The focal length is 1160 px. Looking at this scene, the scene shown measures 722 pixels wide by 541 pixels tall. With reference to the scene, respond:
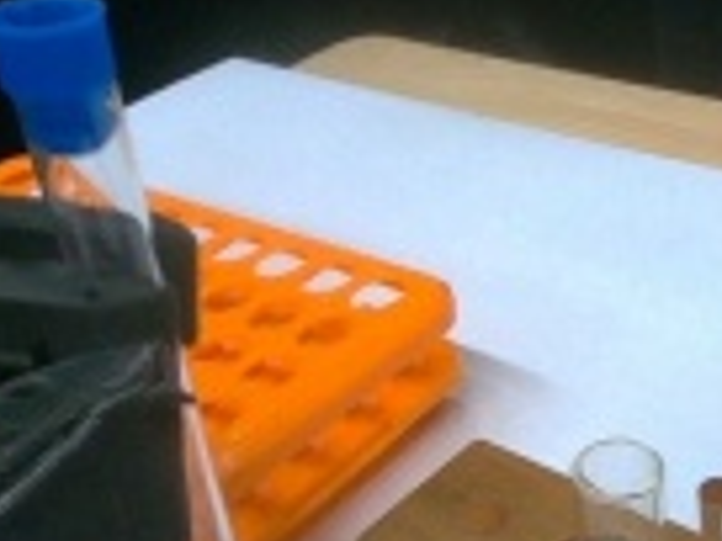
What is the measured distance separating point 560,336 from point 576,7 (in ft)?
4.694

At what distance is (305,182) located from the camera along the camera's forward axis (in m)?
0.559

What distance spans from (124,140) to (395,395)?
0.614 feet

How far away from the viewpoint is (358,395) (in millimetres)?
339

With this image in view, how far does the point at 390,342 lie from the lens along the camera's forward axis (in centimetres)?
34.4

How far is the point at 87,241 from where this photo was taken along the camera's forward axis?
7.51 inches

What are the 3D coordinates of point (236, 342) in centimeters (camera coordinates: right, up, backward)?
(-3.5, -2.2, -36.4)

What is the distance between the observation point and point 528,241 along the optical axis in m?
0.465

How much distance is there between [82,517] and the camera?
7.7cm

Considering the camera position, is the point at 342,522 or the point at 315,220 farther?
the point at 315,220

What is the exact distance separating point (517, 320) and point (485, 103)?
0.248 m

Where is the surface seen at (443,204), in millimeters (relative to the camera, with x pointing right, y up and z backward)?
(38, 29, -511)

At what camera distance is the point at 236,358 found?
0.356m

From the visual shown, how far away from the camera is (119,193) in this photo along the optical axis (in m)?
0.190

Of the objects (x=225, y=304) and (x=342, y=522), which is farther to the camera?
(x=225, y=304)

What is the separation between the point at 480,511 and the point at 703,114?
1.343 ft

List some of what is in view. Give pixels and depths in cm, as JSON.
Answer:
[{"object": "orange rack", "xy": [305, 336], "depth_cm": 35.8}, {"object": "held tube", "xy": [76, 129], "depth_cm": 18.4}]

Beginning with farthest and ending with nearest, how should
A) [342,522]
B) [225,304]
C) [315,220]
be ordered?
[315,220], [225,304], [342,522]
